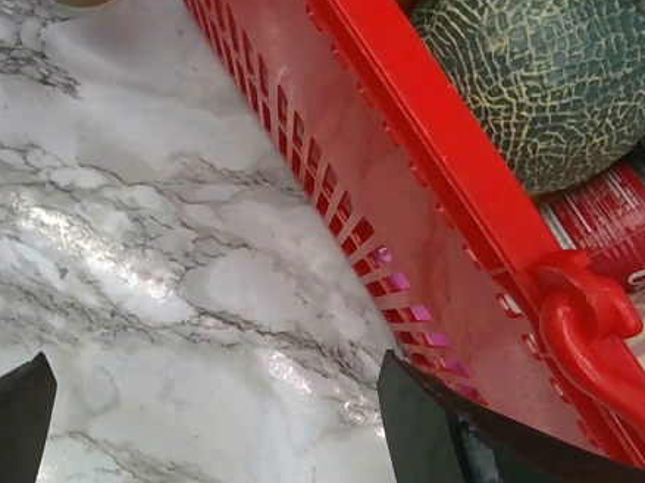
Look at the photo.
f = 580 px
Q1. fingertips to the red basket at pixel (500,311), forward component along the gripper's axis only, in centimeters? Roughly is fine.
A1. roughly 3 centimeters

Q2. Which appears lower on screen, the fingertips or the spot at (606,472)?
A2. the spot at (606,472)

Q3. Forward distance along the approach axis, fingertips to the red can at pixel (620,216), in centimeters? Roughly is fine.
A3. roughly 12 centimeters

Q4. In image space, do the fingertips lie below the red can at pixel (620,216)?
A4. yes

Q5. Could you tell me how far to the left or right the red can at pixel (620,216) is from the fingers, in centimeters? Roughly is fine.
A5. 19 centimeters to the right

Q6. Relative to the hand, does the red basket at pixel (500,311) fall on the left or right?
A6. right

